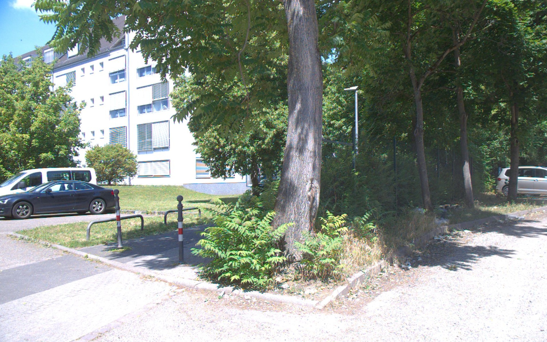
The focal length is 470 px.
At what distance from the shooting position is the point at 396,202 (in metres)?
11.6

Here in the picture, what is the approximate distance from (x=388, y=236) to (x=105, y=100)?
40597 mm

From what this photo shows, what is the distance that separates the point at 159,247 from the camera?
907 centimetres

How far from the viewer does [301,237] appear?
5947mm

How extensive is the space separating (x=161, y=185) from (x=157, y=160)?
159 inches

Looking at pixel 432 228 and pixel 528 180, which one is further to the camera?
pixel 528 180

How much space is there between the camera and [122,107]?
1669 inches

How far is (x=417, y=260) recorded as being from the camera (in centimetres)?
749

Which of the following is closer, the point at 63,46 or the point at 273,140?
the point at 63,46

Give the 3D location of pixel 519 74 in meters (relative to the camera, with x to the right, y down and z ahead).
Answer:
(7.47, -2.78, 14.10)

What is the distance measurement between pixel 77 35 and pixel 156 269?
3.61 meters

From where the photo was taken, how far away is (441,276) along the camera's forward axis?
6354 millimetres

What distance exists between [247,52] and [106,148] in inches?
1200

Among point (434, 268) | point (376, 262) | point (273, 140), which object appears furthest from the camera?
point (273, 140)

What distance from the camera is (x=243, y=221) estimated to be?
591cm

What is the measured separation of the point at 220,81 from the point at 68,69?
4662 cm

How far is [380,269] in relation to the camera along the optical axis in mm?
6457

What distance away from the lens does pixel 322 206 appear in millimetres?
7508

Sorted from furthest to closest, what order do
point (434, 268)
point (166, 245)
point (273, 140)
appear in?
point (273, 140), point (166, 245), point (434, 268)

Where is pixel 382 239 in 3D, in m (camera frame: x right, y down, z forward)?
(1.76, 1.04, 7.47)

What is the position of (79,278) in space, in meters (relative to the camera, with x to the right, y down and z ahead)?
(-2.78, 1.46, 6.69)

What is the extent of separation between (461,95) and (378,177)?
6.69 meters

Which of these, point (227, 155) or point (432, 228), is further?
point (227, 155)
